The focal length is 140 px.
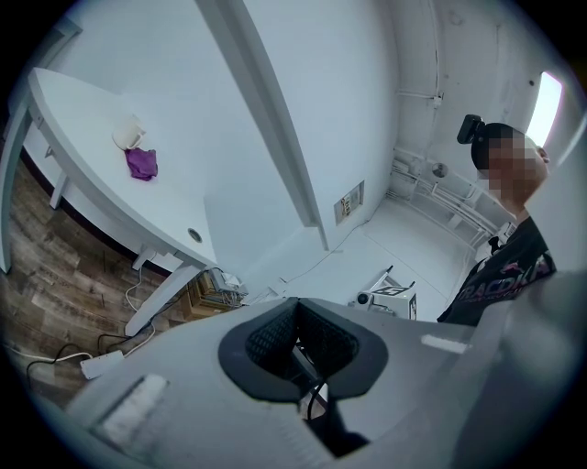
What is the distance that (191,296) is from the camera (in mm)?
877

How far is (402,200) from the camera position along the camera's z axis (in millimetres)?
2007

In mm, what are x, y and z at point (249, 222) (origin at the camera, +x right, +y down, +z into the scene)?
(-361, -71, 1100)

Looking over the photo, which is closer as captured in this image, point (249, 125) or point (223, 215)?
point (249, 125)

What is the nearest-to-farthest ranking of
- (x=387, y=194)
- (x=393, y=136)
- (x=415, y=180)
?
(x=393, y=136) < (x=415, y=180) < (x=387, y=194)

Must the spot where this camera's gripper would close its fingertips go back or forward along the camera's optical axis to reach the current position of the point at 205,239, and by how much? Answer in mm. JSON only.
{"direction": "forward", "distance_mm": 366}

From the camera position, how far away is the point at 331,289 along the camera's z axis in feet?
5.720

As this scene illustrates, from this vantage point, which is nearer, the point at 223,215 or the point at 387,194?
the point at 223,215

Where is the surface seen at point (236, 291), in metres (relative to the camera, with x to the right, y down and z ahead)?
(-0.505, 0.532, 1.100)

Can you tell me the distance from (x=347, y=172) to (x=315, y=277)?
1.389 m

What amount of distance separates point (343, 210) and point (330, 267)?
2.705 feet

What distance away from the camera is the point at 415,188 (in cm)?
167.6

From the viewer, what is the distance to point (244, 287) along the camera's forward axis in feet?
4.311

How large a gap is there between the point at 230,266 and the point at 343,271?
144.6 cm

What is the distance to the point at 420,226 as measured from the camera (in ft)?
5.996

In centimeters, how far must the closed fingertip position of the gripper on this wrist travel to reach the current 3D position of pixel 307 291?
186.8

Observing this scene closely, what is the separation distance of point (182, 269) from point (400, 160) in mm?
2545

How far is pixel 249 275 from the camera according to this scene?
1.436 metres

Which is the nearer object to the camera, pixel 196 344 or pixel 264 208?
pixel 196 344

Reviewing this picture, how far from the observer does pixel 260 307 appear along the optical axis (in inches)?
3.32

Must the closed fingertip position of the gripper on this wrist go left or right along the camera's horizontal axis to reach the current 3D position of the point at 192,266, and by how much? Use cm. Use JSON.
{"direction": "left", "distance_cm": 35.2}

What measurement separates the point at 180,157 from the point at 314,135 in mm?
833

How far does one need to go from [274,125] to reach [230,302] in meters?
1.437

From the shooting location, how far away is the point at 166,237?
11.28 inches

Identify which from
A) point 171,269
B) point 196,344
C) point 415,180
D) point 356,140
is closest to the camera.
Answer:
point 196,344

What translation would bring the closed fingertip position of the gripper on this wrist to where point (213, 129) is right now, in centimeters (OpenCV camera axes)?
(-45.2, -61.1, 48.7)

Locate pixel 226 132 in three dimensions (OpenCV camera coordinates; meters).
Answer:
(-0.387, -0.561, 0.644)
